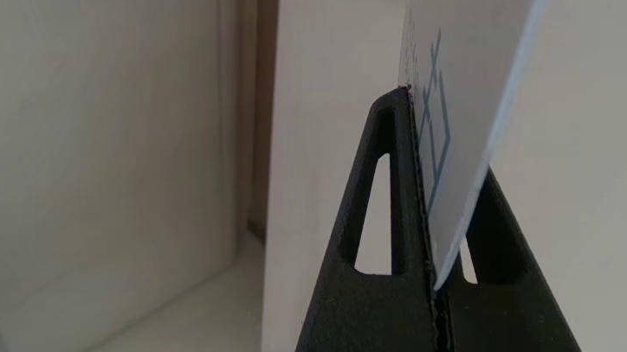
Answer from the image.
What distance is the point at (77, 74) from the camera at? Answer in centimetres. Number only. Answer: 70.8
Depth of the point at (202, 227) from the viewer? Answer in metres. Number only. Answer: 1.051
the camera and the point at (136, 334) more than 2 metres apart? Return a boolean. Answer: false
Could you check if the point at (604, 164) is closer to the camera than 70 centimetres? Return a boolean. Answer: true
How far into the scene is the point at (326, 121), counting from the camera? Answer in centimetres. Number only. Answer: 43.0
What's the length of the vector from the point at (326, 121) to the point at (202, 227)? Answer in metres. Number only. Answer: 0.669
